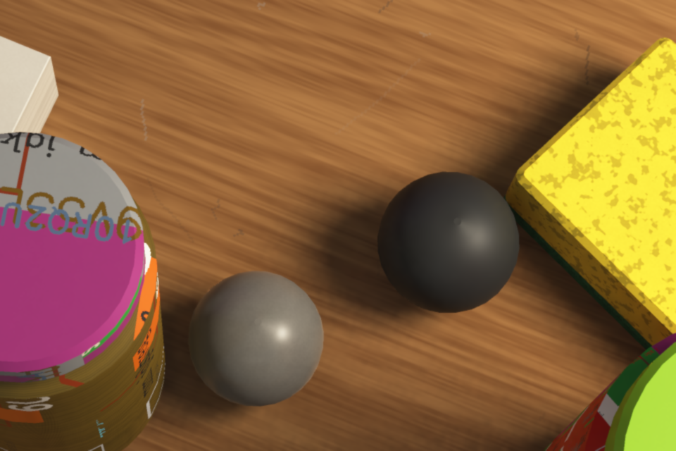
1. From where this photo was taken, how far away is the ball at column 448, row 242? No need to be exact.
21 inches
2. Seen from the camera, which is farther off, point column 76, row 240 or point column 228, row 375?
point column 228, row 375
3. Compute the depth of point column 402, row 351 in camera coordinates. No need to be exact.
22 inches
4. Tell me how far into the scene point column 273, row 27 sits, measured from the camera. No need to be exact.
23 inches
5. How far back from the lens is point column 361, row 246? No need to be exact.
23 inches
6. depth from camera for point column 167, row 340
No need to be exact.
22 inches
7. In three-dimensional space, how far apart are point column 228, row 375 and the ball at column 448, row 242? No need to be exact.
3 inches
